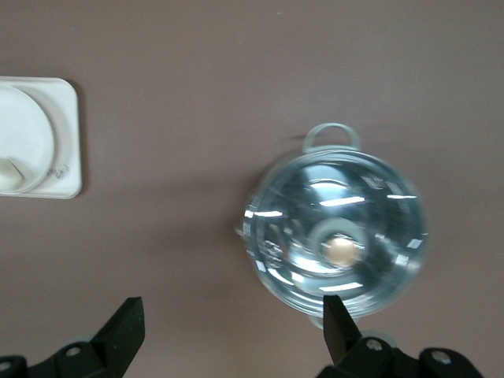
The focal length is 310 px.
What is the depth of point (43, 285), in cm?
62.8
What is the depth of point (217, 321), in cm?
60.5
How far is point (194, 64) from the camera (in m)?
0.529
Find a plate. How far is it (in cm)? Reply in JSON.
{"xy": [27, 137], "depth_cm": 57.6}
